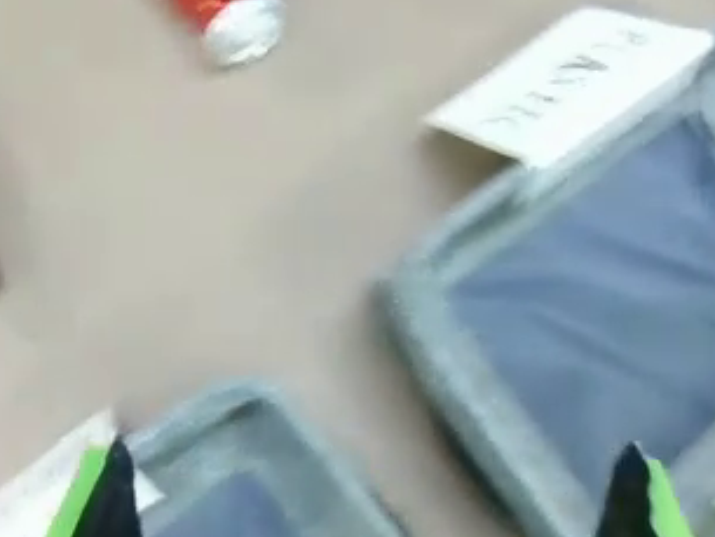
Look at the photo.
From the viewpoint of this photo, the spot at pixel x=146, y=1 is 50 centimetres away.
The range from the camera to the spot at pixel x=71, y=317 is 45 centimetres.
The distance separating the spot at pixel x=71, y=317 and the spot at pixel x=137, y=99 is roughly 13 centimetres.
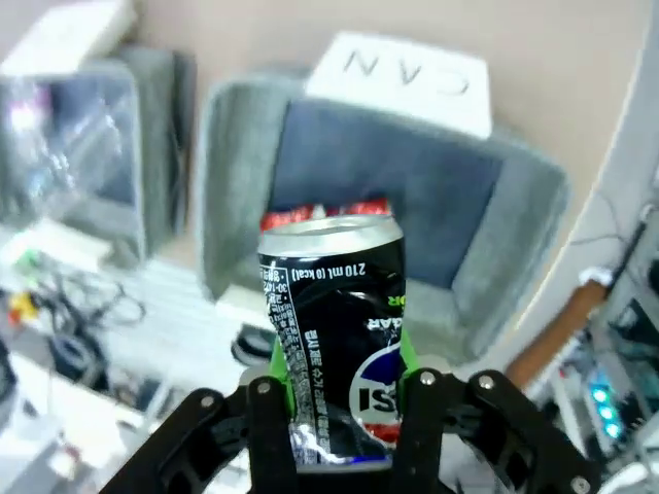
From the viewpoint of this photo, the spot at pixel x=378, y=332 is 11 centimetres away.
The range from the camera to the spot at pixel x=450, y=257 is 38 centimetres.
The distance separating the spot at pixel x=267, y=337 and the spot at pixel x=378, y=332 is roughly 52 centimetres.
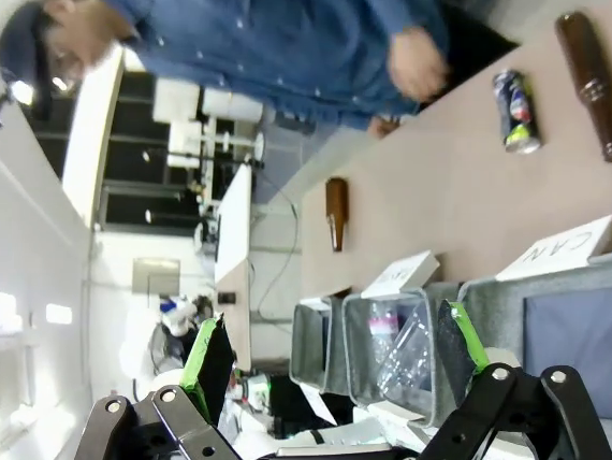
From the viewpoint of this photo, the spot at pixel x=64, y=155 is 517 centimetres away.
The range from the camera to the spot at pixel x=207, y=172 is 484 centimetres.
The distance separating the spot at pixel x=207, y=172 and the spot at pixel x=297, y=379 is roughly 419 centimetres.
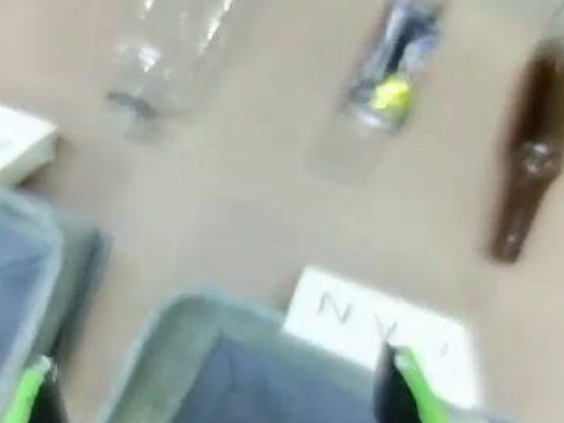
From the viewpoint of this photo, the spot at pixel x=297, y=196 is 45 centimetres away.
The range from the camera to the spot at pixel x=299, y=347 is 41 centimetres.
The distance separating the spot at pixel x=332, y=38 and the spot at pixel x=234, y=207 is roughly 17 centimetres.
